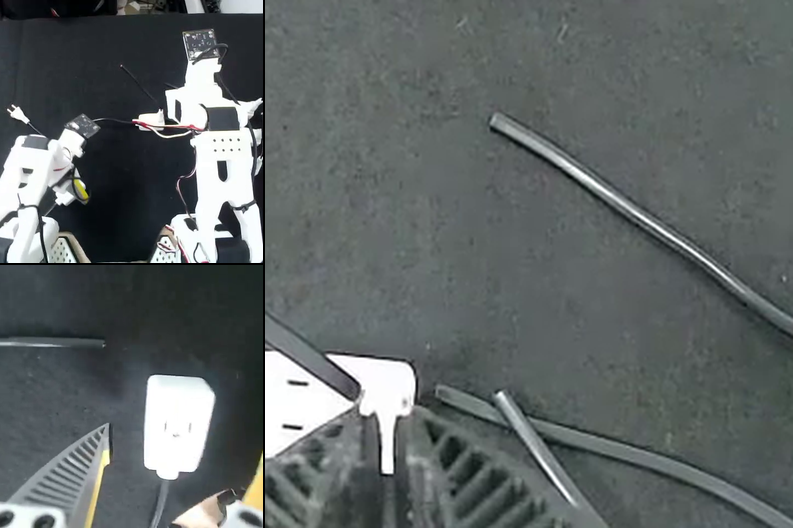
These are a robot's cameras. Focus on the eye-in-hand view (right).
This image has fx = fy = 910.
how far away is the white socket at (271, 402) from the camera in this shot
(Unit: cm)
23.7 centimetres

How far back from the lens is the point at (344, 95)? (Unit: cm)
28.0 centimetres

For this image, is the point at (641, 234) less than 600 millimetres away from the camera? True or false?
True

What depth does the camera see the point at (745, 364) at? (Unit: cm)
27.0 centimetres

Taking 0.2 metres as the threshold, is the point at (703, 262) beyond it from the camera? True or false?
True

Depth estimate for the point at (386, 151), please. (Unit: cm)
27.6 centimetres

